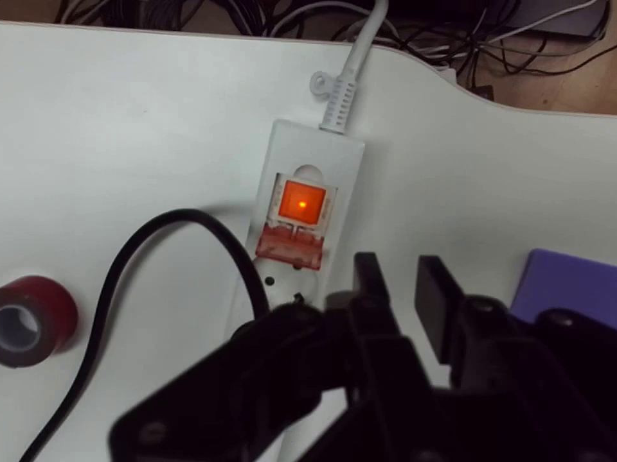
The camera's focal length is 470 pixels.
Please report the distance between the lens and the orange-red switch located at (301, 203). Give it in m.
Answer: Approximately 0.260 meters.
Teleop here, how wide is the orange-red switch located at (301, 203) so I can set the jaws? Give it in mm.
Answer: Approximately 23 millimeters.
